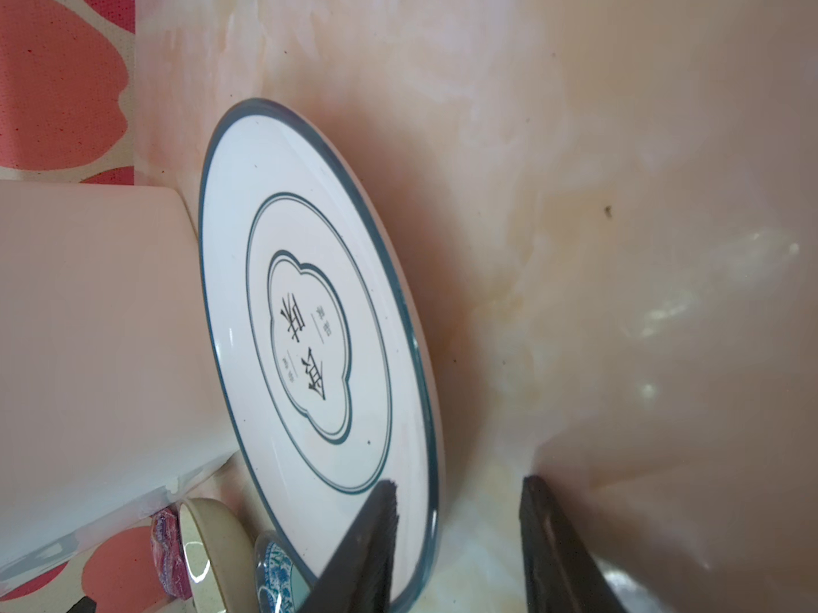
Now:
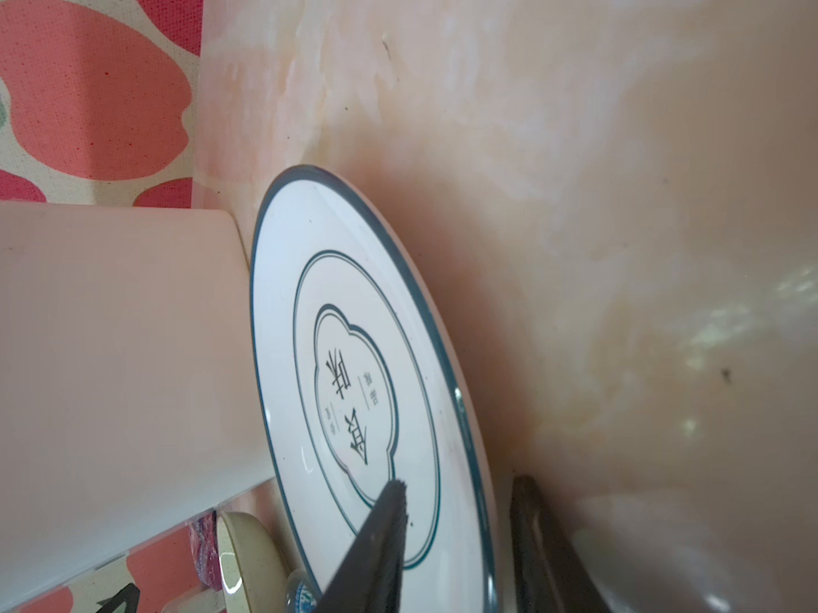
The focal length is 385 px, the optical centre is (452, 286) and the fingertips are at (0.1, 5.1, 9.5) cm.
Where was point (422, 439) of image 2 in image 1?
[373, 354]
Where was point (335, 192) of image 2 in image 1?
[278, 121]
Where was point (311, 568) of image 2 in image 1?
[280, 524]
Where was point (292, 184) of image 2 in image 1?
[236, 124]
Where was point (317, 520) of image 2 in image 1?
[280, 472]
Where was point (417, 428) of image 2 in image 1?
[368, 345]
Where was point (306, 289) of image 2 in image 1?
[257, 239]
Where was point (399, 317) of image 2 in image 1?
[346, 240]
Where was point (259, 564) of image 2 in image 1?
[226, 541]
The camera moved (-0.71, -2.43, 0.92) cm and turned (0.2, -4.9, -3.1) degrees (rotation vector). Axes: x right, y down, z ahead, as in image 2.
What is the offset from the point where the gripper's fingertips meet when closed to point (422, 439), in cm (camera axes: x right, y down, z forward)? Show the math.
Match in image 1: (373, 354)
Lens distortion: small
With the camera's turn undone = (373, 354) rotated by (-0.2, 4.9, 3.1) degrees = (403, 351)
Disparity in y = 351 − 439 = -88 px
Pixels from centre = 351 − 286 = 65 px
Depth = (focal length × move down − pixels from centre × move ahead) ÷ disparity = (385 × (-2.43) − 65 × 0.92) ÷ (-88) = (-935.55 − 59.8) ÷ (-88) = -995.35 ÷ (-88) = 11.3 cm
Right of the camera ≈ -0.9 cm
Down from the camera ≈ 4.2 cm
From the fingertips = (right, down, depth) − fingertips = (-0.9, 4.2, 11.3) − (0.1, 5.1, 9.5) = (-1.0, -0.9, 1.8) cm
Between the fingers? no
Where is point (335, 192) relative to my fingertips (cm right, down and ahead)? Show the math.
Match in image 1: (278, 121)
Lens distortion: small
With the camera's turn undone = (278, 121) rotated by (-0.2, 4.9, 3.1) degrees = (325, 120)
Disparity in y = 120 − 192 = -72 px
Pixels from centre = 120 − 286 = -166 px
Depth = (focal length × move down − pixels from centre × move ahead) ÷ disparity = (385 × (-2.43) − (-166) × 0.92) ÷ (-72) = (-935.55 − (-152.72)) ÷ (-72) = -782.83 ÷ (-72) = 10.9 cm
Right of the camera ≈ -3.3 cm
Down from the camera ≈ -2.5 cm
From the fingertips = (right, down, depth) − fingertips = (-3.3, -2.5, 10.9) − (0.1, 5.1, 9.5) = (-3.4, -7.6, 1.4) cm
Between the fingers? no
